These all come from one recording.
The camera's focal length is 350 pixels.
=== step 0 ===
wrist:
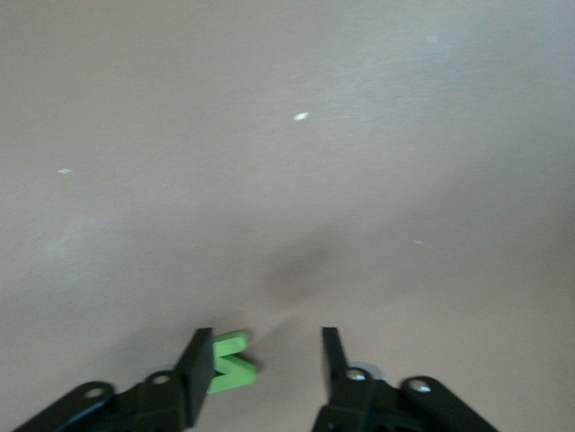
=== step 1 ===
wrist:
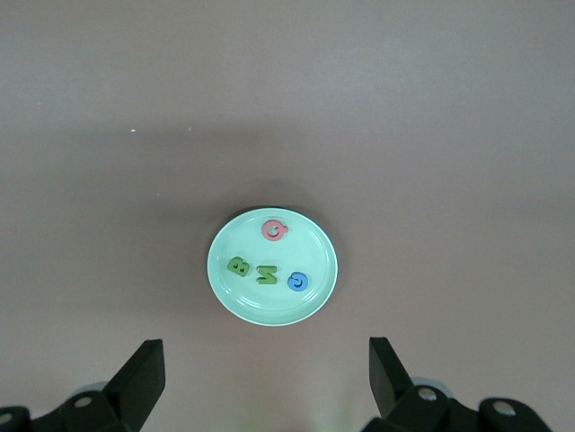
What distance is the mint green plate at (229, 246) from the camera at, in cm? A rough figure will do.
54
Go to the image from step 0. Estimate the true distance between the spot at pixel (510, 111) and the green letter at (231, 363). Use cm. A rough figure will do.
21
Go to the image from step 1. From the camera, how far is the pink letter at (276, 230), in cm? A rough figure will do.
53
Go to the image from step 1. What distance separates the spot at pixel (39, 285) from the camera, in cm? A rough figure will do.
58
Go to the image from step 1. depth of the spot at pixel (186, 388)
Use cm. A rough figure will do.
63
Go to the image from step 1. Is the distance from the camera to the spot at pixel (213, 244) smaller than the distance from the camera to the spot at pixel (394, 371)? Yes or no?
no
